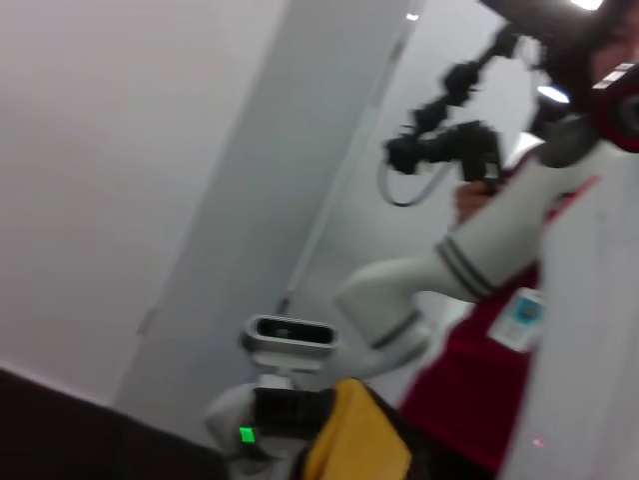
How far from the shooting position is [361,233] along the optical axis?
1.50 meters

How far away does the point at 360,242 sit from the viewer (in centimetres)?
149.9

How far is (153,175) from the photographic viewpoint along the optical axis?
88.3 cm

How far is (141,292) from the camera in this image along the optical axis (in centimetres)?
88.4

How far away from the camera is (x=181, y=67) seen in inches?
34.90

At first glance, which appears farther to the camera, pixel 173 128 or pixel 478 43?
pixel 478 43

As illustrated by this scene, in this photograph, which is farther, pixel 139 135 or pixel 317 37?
pixel 317 37

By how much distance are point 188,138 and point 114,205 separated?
144mm

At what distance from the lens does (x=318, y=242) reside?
1.47 m

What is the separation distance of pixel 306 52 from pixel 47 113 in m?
0.72

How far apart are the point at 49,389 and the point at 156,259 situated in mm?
223

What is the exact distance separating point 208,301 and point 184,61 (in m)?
0.41

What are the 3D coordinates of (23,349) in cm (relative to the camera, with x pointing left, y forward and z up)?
(39.4, 83.7, -14.6)

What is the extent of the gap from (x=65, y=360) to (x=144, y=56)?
17.33 inches

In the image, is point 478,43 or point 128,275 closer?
point 128,275

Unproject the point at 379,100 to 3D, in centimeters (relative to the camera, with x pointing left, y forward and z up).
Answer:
(-16.4, 148.9, 34.8)

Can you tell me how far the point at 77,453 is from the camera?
0.72 meters

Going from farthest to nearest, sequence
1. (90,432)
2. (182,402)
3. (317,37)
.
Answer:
(317,37) > (182,402) > (90,432)

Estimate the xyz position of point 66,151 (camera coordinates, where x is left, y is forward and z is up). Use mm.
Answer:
(340, 847, 126)

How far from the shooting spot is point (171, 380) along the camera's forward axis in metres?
1.01

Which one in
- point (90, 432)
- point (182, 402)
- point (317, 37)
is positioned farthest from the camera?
point (317, 37)

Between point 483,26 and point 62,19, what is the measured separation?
1058 mm

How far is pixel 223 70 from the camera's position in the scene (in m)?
0.91
